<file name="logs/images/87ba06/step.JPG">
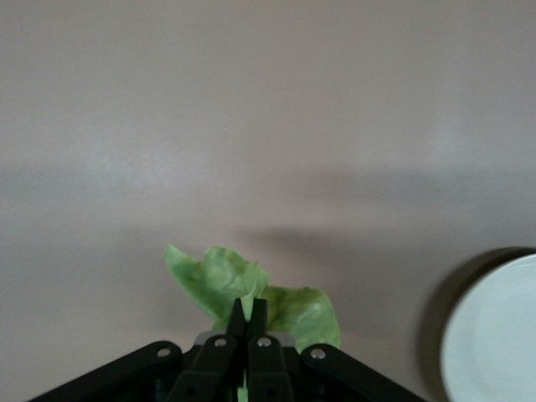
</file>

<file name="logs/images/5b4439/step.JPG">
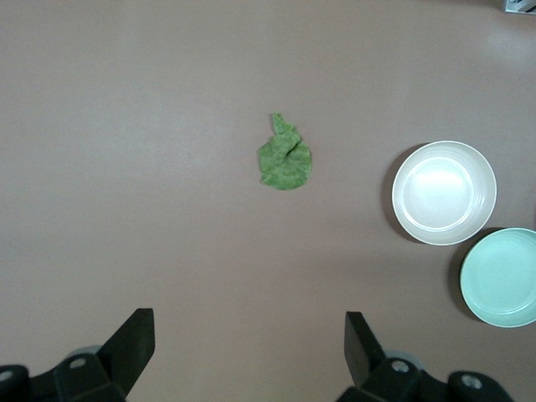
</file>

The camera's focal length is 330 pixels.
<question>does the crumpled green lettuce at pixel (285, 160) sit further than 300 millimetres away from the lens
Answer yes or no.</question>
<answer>yes</answer>
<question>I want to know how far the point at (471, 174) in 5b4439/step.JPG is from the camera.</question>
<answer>619 millimetres</answer>
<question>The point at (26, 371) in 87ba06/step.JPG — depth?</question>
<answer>328 millimetres</answer>
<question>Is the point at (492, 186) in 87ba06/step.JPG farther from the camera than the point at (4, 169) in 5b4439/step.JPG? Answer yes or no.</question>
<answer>no</answer>
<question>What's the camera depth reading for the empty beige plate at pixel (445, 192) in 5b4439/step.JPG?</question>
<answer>625 millimetres</answer>
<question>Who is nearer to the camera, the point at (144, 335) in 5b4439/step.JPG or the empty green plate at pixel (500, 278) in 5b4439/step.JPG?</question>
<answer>the point at (144, 335) in 5b4439/step.JPG</answer>
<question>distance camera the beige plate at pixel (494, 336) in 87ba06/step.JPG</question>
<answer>317 millimetres</answer>
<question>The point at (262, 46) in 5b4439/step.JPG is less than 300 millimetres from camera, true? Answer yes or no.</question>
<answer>no</answer>
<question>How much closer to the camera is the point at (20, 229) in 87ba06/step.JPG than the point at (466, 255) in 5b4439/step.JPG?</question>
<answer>329 millimetres</answer>
